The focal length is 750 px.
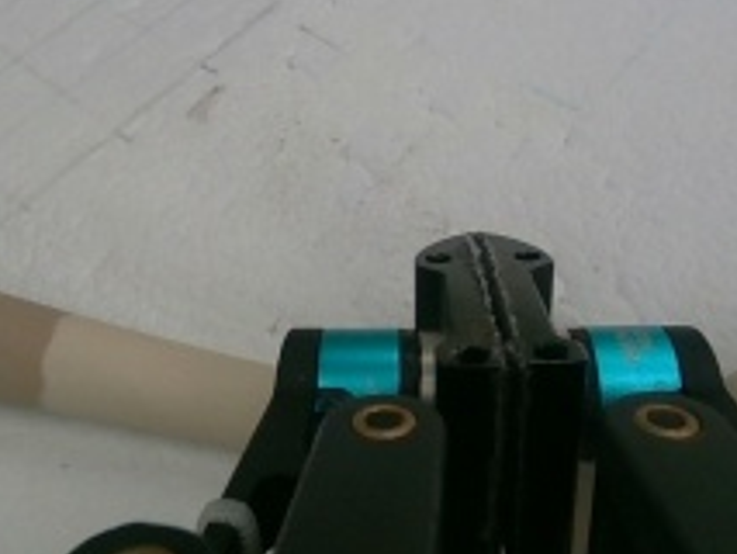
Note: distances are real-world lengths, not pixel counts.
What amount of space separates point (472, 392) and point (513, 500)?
1.2cm

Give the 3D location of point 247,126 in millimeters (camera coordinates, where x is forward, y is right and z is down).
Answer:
(153, -24, -30)

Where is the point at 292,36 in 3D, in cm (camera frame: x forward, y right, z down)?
(16.6, -1.7, -5.3)

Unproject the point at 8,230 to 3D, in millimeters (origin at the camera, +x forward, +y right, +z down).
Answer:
(148, -69, -9)

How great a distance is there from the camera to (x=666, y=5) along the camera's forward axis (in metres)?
0.15

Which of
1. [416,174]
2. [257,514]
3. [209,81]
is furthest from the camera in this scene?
[209,81]

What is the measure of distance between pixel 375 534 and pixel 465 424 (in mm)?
22

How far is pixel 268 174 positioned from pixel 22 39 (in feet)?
0.26

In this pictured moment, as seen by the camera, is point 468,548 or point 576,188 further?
point 576,188

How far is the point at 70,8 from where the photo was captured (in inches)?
7.21

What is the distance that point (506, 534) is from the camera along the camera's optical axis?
0.08 m

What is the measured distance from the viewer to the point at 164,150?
0.15m

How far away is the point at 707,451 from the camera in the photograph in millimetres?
61

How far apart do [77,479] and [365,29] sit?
107 millimetres

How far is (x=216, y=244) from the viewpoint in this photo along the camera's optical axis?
5.43 inches

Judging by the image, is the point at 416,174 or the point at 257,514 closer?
the point at 257,514

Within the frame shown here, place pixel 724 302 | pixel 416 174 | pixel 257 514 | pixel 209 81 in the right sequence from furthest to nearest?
pixel 209 81 → pixel 416 174 → pixel 724 302 → pixel 257 514

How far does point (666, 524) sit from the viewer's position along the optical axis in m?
0.05

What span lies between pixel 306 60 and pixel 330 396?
102 mm

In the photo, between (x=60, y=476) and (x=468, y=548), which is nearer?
(x=468, y=548)

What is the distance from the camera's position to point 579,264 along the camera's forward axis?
0.408 ft

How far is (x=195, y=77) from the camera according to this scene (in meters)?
0.16

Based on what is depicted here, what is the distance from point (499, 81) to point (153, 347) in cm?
8.4
